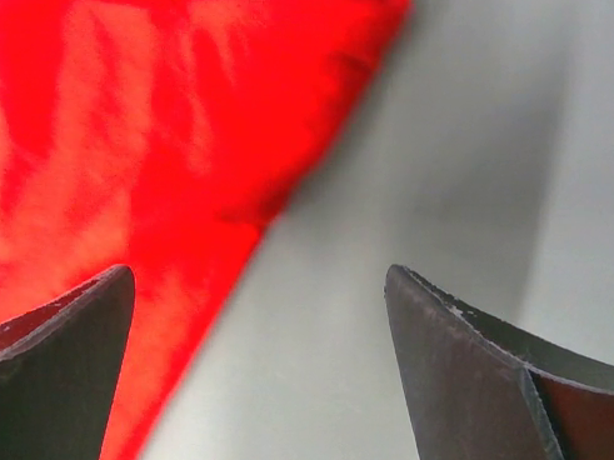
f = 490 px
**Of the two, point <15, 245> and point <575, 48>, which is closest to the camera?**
Point <575, 48>

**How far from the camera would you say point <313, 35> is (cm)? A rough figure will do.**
15 cm

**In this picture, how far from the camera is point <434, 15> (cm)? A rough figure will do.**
15 cm

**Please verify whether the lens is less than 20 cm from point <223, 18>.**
Yep

